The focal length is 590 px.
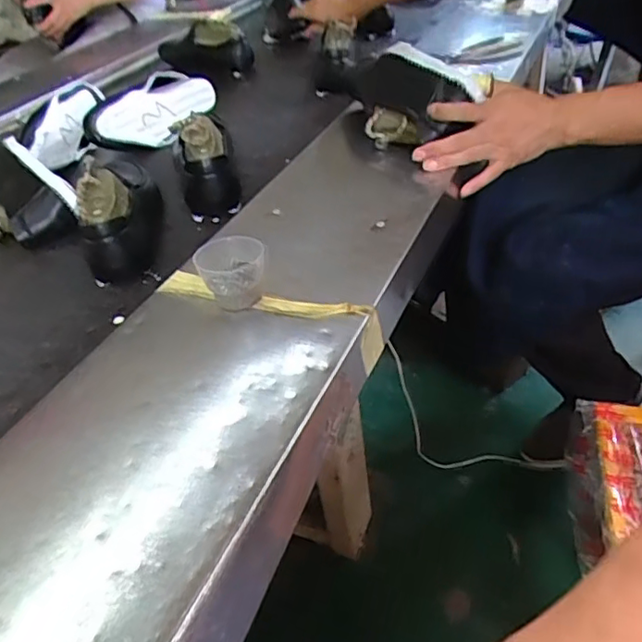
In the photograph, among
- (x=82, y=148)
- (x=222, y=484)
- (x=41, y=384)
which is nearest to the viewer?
(x=222, y=484)

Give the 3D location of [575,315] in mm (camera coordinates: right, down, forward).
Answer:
(391, -8, 898)

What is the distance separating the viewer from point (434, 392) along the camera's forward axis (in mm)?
1277

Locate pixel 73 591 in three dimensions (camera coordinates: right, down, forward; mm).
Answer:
(-152, 166, 359)

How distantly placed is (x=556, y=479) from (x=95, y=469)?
92.1 cm

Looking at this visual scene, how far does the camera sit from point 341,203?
70.2cm

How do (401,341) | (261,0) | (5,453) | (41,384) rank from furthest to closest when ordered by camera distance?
(261,0)
(401,341)
(41,384)
(5,453)

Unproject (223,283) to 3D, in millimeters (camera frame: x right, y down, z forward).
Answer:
(-90, -34, 539)

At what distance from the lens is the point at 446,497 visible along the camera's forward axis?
43.61 inches

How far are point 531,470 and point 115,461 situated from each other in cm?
90.2

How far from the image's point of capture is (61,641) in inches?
13.27

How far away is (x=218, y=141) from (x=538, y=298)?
508 millimetres

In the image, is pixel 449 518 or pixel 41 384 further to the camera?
pixel 449 518

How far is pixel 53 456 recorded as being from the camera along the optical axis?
0.44m

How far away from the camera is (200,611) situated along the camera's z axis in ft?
1.11

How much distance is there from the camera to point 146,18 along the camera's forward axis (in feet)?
5.58

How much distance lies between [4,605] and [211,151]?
56.0 cm

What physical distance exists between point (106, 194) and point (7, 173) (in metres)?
0.21

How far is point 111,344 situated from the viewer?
1.746 ft

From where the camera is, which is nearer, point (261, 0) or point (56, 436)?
point (56, 436)

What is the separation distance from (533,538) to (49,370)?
84.6 centimetres

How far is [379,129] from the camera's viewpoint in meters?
0.78

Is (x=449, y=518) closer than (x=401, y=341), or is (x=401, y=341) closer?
(x=449, y=518)
